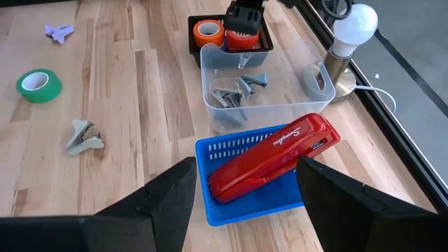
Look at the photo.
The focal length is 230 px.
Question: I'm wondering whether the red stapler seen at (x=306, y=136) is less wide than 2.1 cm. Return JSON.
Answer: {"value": false}

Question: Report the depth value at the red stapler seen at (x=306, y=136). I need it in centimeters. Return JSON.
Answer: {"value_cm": 24.4}

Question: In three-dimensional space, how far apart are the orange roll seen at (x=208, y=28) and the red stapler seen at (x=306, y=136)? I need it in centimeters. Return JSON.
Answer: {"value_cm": 33.0}

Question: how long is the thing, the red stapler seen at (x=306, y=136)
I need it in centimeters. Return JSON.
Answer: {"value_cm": 16.4}

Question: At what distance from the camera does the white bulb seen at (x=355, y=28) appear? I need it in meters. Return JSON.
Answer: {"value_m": 0.324}

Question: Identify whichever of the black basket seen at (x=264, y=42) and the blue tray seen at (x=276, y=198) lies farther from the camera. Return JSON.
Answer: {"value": "black basket"}

